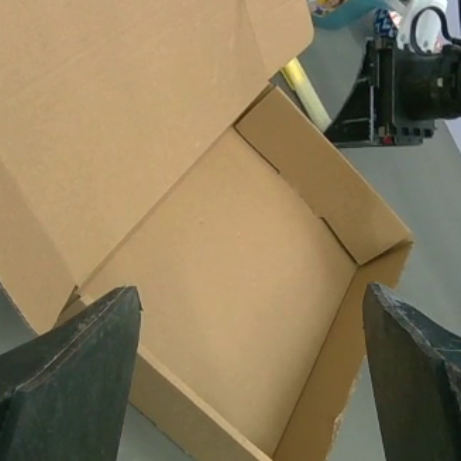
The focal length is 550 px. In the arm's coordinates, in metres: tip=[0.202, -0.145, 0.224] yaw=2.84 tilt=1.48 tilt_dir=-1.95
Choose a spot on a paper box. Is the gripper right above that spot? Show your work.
Paper box: pixel (64, 48)
Spot straight below the gripper: (13, 436)
Gap right in the image ≈ -0.047 m, after correcting for the viewing angle (in raw pixels, the point is right of the landing spot)
Gap up in the image ≈ 0.161 m
Image right, in the arm's axes = (cos(yaw), sin(yaw)) = (cos(2.84), sin(2.84)) = (-0.955, 0.297)
Image up, in the arm's axes = (-sin(yaw), cos(yaw)) = (-0.297, -0.955)
Move = gap right * image right + gap up * image up = -0.047 * (-0.955, 0.297) + 0.161 * (-0.297, -0.955) = (-0.003, -0.168) m
Goal = tip + move = (0.202, -0.145) + (-0.003, -0.168) = (0.199, -0.313) m
Length of the move = sqrt((-0.003)^2 + (-0.168)^2) = 0.168 m
Lined up (within 0.02 m)? 0.168 >= 0.02, so no
